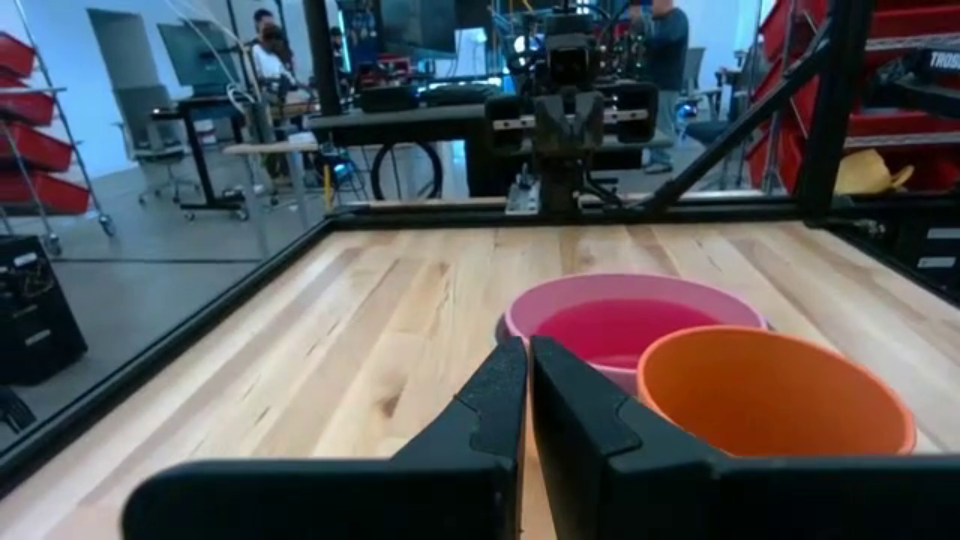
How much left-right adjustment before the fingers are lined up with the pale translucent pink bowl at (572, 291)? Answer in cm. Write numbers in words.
right: five centimetres
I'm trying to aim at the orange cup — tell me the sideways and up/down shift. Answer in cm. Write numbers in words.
right: ten centimetres; down: five centimetres
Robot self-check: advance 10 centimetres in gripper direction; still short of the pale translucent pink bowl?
yep
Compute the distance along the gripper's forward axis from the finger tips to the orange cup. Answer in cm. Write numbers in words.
seven centimetres
